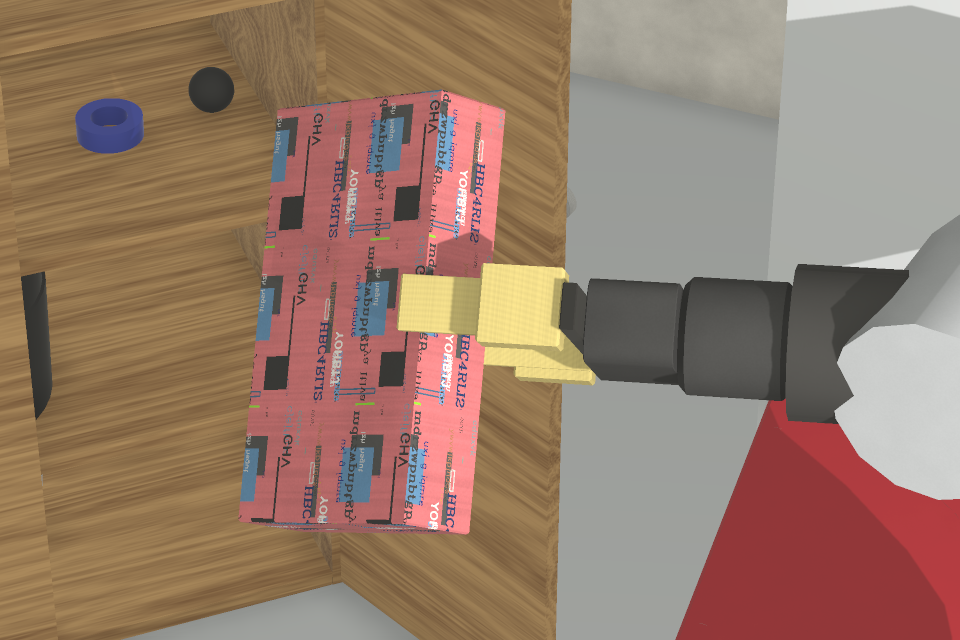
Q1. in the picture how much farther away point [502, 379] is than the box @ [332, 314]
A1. 129 centimeters

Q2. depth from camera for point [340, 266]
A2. 128 centimeters

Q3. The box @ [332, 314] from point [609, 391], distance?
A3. 187 centimeters

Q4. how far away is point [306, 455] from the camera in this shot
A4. 127 centimeters

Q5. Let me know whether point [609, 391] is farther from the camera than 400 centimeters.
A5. no

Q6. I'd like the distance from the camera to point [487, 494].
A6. 266 centimeters

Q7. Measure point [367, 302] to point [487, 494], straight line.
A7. 140 centimeters

